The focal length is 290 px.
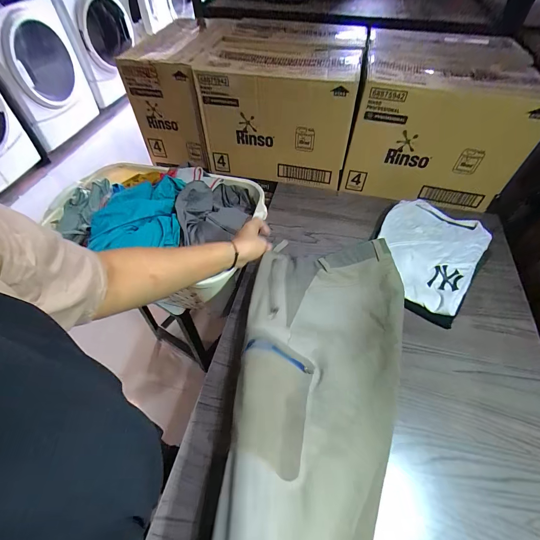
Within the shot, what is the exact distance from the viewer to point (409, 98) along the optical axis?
62.7 centimetres

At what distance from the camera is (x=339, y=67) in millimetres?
666

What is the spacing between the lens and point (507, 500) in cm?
41.4

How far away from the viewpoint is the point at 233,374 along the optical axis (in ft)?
1.663

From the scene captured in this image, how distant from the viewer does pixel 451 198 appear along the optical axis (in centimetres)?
77.6

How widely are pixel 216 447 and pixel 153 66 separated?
2.716ft

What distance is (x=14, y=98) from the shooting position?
6.187 ft

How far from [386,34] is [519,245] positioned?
0.770m

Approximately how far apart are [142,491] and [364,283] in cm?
48.8

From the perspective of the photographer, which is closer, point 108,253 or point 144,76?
point 108,253

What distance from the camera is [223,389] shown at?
500 millimetres

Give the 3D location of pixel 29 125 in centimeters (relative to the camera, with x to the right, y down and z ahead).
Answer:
(-165.0, -99.1, 200.6)

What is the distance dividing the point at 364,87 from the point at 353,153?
0.497 feet

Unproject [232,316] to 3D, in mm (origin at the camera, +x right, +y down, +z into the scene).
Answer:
(-74, 93, 584)

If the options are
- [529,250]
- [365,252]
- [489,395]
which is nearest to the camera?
[489,395]

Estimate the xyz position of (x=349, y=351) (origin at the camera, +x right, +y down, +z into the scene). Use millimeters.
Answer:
(143, 146, 528)

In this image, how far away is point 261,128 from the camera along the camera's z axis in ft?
2.604

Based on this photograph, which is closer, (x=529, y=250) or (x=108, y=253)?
(x=108, y=253)

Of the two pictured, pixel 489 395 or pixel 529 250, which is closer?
pixel 489 395

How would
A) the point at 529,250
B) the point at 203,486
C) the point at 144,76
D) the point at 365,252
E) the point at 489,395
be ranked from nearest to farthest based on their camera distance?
the point at 203,486, the point at 489,395, the point at 365,252, the point at 144,76, the point at 529,250

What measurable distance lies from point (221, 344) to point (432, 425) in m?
0.381

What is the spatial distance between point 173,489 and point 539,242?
113.9 centimetres

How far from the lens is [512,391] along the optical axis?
1.651 feet
